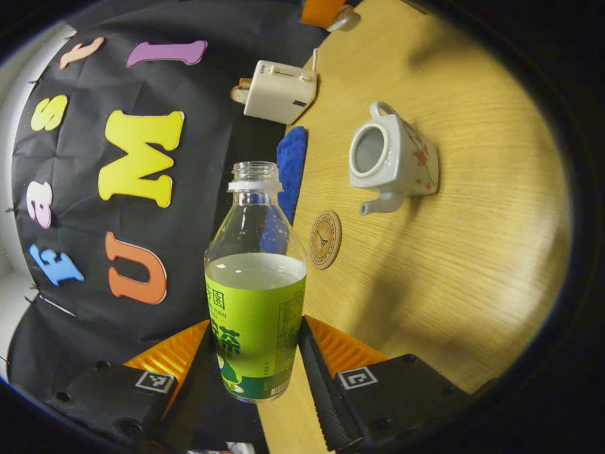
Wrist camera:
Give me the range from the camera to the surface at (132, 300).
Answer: 57.2 centimeters
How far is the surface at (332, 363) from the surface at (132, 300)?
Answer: 84.0 centimeters
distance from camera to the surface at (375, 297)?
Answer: 18.0 centimeters
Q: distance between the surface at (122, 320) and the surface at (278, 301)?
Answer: 93.5 centimeters
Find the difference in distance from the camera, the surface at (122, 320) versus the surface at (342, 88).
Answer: 26.3 centimeters
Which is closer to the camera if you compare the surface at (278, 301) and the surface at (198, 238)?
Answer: the surface at (278, 301)
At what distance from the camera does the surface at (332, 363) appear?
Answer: 7.9 centimeters
